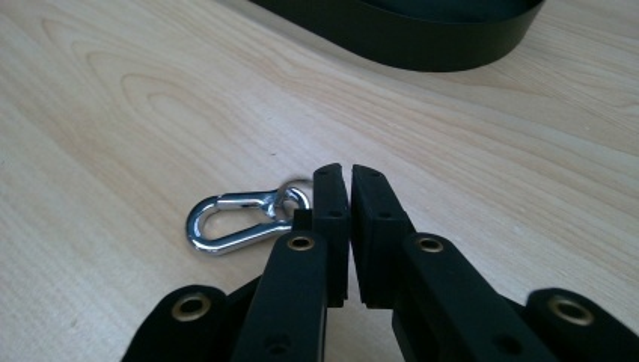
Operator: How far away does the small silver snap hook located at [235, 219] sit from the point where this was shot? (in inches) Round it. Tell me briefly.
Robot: The camera is separated from the small silver snap hook located at [235, 219] by 5 inches.
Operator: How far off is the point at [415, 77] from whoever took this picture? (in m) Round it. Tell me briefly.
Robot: The distance from the camera to the point at [415, 77] is 0.18 metres.
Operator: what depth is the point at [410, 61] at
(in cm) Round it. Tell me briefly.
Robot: The camera sees the point at [410, 61] at a depth of 18 centimetres.
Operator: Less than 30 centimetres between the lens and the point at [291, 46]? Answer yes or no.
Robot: yes
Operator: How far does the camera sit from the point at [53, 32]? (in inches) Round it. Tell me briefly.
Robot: Looking through the camera, the point at [53, 32] is about 7 inches away.
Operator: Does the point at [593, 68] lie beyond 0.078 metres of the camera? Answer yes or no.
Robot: yes
